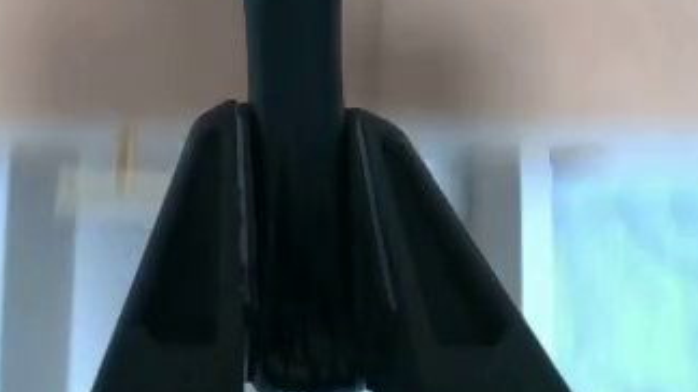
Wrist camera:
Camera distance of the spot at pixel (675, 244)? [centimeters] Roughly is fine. 91 cm, roughly.
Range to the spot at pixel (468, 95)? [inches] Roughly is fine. It's 6 in away.
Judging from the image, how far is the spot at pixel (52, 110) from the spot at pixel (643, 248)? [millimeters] 868 mm
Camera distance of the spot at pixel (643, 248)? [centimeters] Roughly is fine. Roughly 91 cm from the viewpoint.
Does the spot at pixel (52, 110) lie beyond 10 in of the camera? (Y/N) N.
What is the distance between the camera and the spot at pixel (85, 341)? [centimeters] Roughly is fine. It's 53 cm away.
